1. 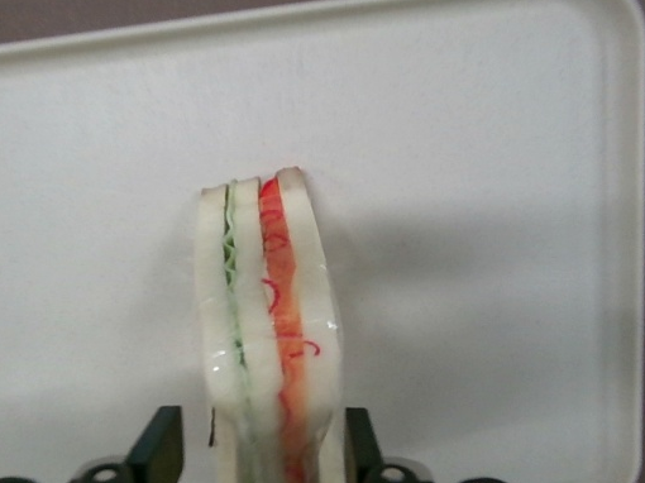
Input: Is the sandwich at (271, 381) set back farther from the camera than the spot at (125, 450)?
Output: no
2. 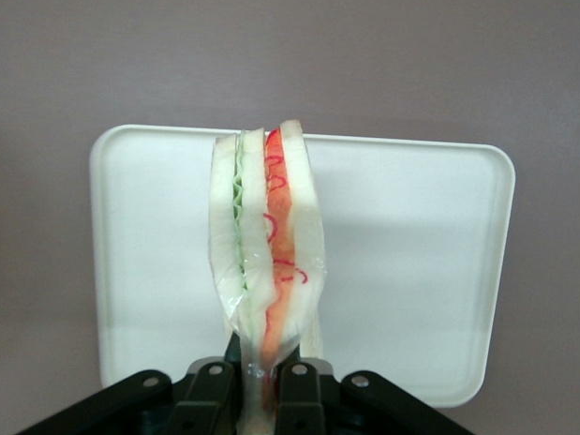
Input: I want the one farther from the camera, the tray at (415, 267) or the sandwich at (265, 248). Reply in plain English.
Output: Ranking the tray at (415, 267) and the sandwich at (265, 248) by depth, the farther comes out as the tray.
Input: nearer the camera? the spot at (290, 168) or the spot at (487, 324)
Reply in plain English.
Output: The spot at (290, 168) and the spot at (487, 324) differ in depth, and the closer of them is the spot at (290, 168).
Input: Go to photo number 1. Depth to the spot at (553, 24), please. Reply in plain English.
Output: The camera is separated from the spot at (553, 24) by 22.6 cm.
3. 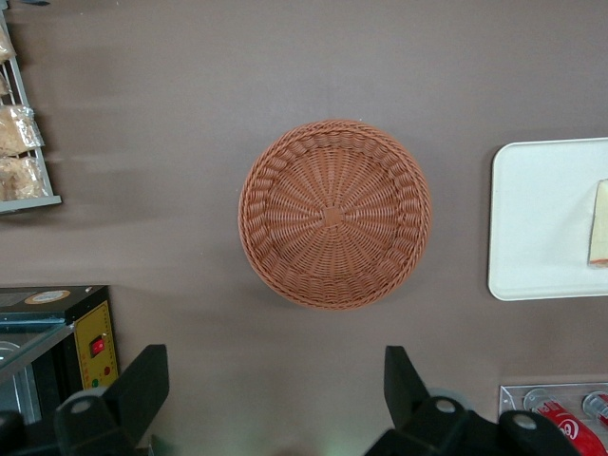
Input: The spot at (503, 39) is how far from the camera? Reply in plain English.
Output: From the look of it, the spot at (503, 39) is 56.1 cm from the camera.
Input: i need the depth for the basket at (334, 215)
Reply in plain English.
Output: The camera sees the basket at (334, 215) at a depth of 60.1 cm.
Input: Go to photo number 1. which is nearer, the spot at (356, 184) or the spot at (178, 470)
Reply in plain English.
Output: Looking at the spot at (356, 184) and the spot at (178, 470), what sits nearer the lens is the spot at (178, 470).
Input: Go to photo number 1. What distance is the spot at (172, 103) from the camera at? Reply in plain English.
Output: From the look of it, the spot at (172, 103) is 21.5 cm from the camera.
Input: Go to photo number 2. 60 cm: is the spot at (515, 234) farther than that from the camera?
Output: no
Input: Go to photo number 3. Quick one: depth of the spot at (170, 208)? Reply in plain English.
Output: Seen from the camera, the spot at (170, 208) lies at a depth of 61.5 cm.
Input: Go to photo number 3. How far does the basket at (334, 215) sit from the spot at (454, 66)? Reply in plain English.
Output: The distance separating the spot at (454, 66) and the basket at (334, 215) is roughly 29.5 cm.
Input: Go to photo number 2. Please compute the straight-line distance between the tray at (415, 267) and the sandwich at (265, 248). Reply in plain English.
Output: The estimated distance from the sandwich at (265, 248) to the tray at (415, 267) is 24.8 cm.
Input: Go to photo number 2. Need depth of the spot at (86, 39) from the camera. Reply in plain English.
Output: Along the camera's viewing axis, the spot at (86, 39) is 30.8 cm out.
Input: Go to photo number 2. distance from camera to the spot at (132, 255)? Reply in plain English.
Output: In camera coordinates, the spot at (132, 255) has a depth of 33.6 cm.
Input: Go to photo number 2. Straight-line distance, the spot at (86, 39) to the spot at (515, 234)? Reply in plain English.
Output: The direct distance between the spot at (86, 39) and the spot at (515, 234) works out to 42.9 cm.
